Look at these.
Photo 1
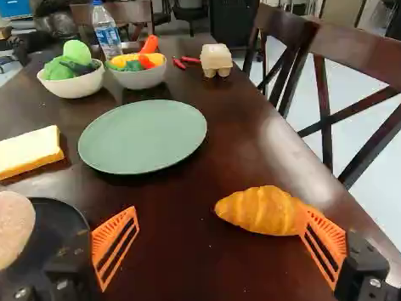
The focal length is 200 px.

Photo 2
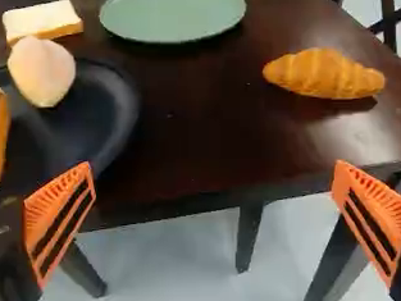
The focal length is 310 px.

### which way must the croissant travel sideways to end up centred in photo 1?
Left.

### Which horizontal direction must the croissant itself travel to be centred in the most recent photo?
Left.

